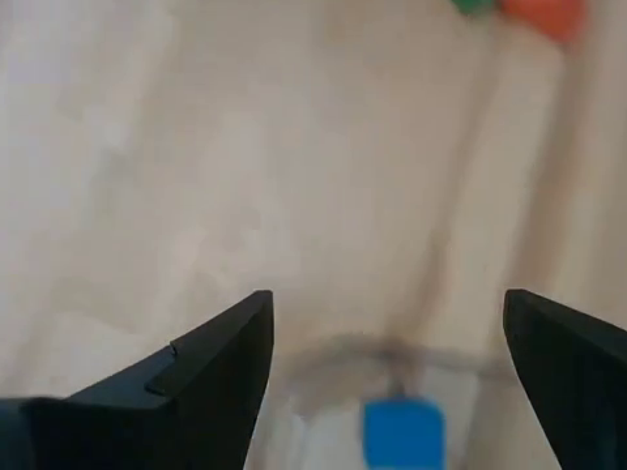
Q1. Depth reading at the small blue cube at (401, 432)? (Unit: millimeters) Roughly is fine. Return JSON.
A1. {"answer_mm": 200}

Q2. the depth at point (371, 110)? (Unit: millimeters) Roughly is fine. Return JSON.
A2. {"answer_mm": 256}

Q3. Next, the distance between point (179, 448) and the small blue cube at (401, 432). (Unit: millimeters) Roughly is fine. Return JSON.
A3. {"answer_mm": 163}

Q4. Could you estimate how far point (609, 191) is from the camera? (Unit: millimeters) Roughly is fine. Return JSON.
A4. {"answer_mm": 247}

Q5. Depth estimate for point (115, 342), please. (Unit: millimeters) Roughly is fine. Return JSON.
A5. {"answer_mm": 236}

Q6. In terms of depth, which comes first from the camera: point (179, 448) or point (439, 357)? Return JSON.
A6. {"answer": "point (179, 448)"}

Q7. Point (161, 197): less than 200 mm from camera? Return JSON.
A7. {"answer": false}

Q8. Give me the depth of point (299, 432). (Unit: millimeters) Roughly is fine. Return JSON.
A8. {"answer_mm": 227}

